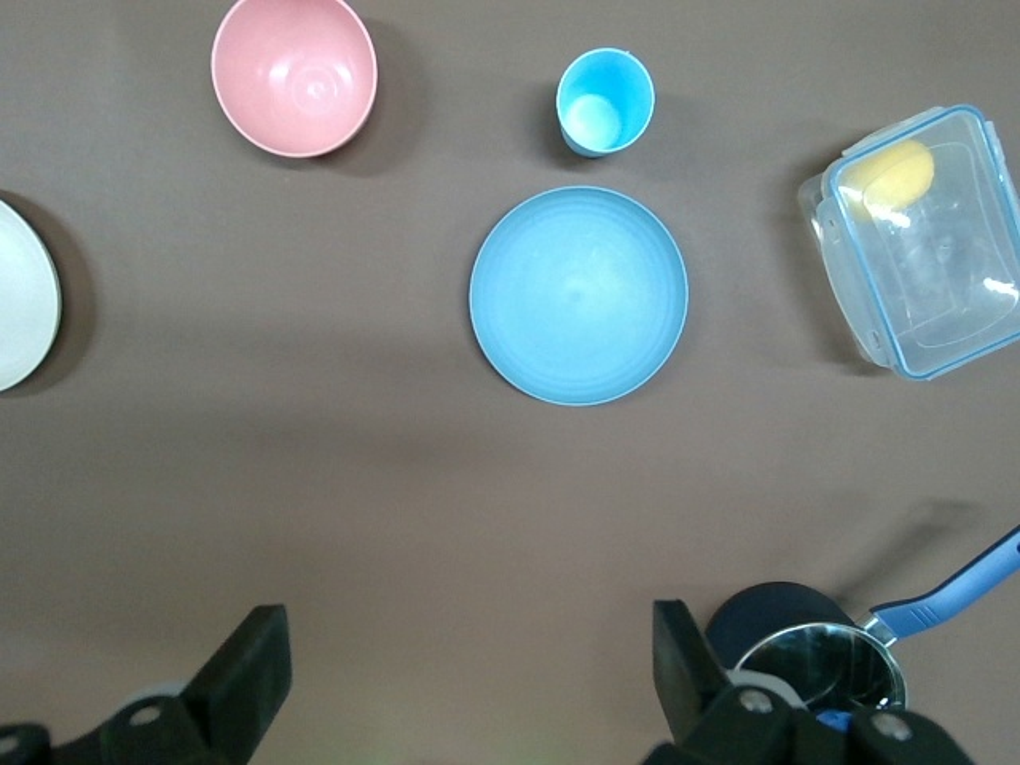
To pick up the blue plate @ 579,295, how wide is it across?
205 mm
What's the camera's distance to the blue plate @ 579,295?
582 mm
